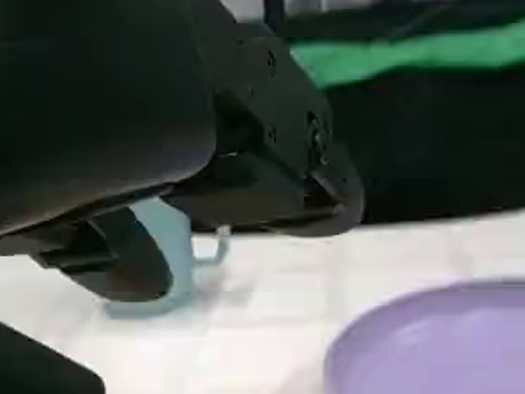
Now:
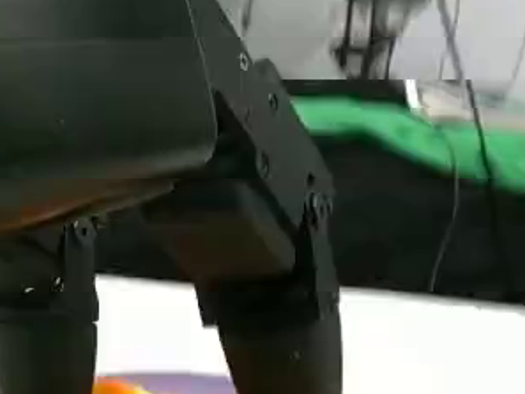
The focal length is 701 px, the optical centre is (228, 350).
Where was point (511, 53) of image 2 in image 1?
out of view
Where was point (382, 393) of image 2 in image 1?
out of view
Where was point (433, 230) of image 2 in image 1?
out of view
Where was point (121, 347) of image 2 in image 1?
[408, 280]
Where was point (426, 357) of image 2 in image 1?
out of view
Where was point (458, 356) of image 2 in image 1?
out of view
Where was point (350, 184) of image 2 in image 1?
out of view
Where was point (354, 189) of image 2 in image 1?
out of view
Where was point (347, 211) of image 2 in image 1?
out of view
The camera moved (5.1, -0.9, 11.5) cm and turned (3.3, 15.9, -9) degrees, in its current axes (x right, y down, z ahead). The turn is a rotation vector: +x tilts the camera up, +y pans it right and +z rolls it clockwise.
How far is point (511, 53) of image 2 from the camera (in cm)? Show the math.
Match in image 1: out of view, so can't triangulate
Depth: about 176.5 cm
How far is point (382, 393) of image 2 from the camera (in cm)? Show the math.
Match in image 1: out of view, so can't triangulate
Depth: about 37.4 cm
